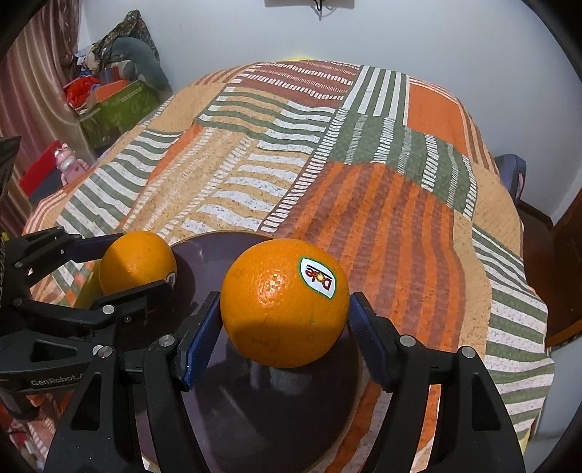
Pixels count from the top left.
The plate at pixel column 218, row 255 lies at roughly 6.5 in from the camera.
Looking through the camera, the spot at column 360, row 285 is about 6.1 in away.
The distance between the camera and the spot at column 239, row 293 comes out to 3.8 in.
The additional distance from the camera to the spot at column 284, row 333, beyond the spot at column 418, row 343, is 0.9 in.
The range from the camera to the spot at column 200, row 92 is 12.7 in.
Depth-wise, of the spot at column 171, row 140 and the spot at column 167, row 209, the nearer is the spot at column 167, row 209.
The spot at column 284, row 333 lies at a distance from the plate at pixel column 218, row 255 of about 3.7 in.
